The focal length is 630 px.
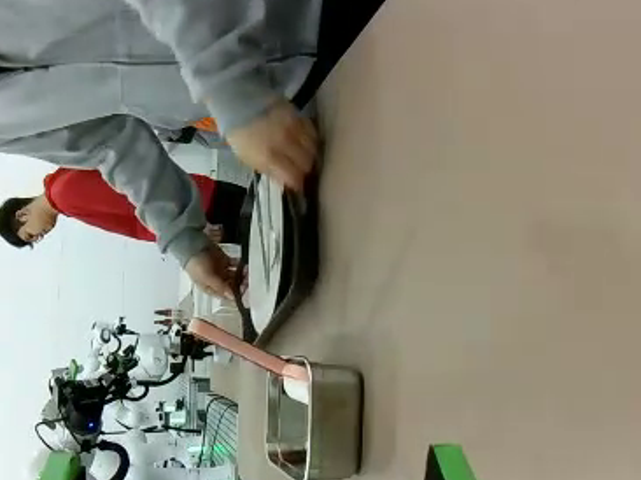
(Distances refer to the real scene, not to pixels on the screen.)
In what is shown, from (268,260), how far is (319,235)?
0.671ft

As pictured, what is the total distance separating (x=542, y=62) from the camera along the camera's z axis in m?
0.365

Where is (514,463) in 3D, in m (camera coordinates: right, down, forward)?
(0.119, 0.132, 0.355)

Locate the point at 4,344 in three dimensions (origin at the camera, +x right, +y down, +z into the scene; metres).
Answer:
(-2.308, 0.735, 4.196)

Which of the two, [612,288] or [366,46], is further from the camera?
[366,46]

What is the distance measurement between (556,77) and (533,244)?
100mm

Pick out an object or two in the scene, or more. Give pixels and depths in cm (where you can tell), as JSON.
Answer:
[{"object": "bare table", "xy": [582, 216], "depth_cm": 32.5}, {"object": "tray", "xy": [288, 260]}]

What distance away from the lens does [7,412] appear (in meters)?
4.090

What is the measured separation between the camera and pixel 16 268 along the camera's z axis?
435.3 cm

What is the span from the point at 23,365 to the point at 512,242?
455.6 cm

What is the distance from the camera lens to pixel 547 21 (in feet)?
1.179

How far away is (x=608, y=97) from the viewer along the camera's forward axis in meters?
0.307

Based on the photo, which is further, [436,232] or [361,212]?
[361,212]

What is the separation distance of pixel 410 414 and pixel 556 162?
0.246m

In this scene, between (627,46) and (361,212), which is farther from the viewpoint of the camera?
(361,212)

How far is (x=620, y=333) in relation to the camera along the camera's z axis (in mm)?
286

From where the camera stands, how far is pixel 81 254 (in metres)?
4.584

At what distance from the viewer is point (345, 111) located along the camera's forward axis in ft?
2.371
